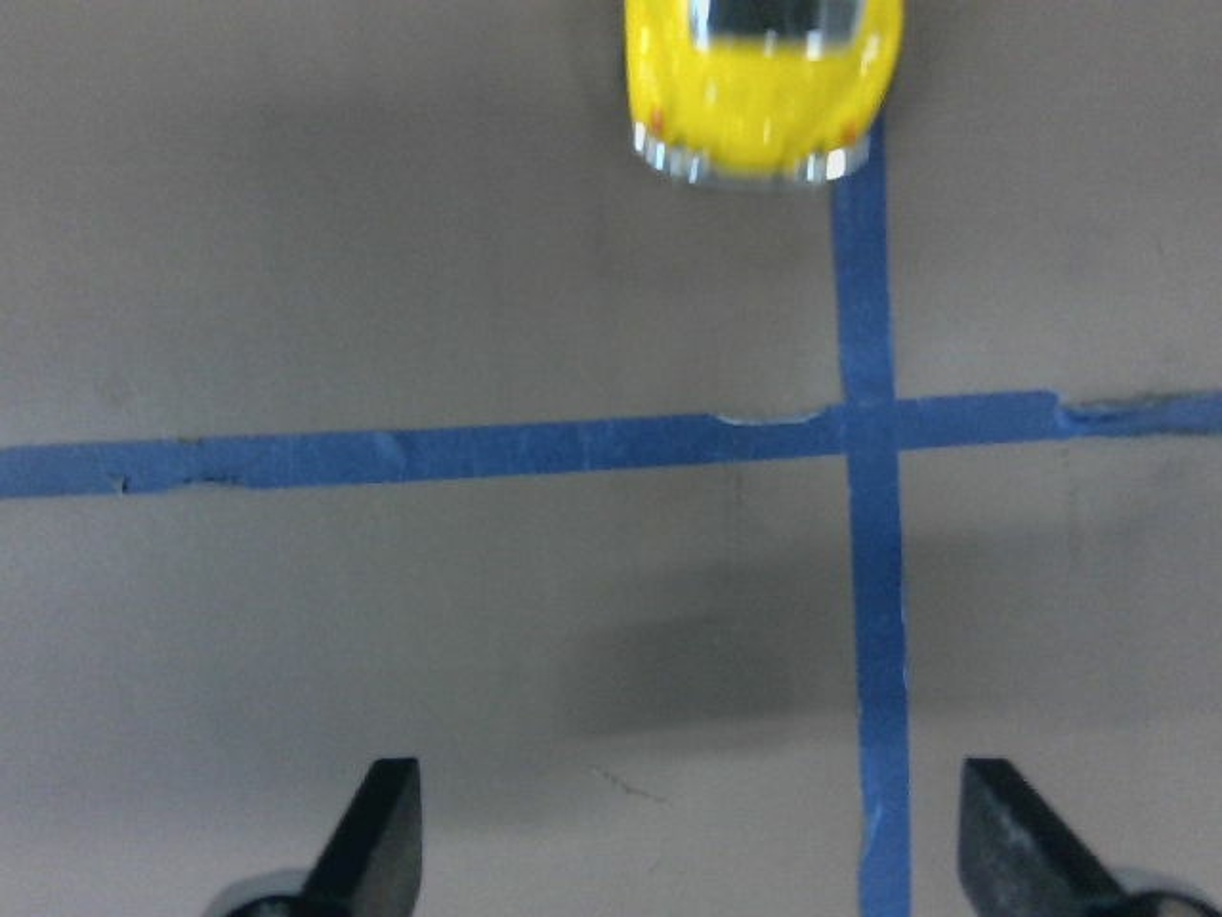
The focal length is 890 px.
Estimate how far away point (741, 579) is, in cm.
17.6
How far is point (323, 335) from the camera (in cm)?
16.9
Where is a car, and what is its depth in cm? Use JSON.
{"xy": [764, 86], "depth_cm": 13.5}
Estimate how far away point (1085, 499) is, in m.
0.177
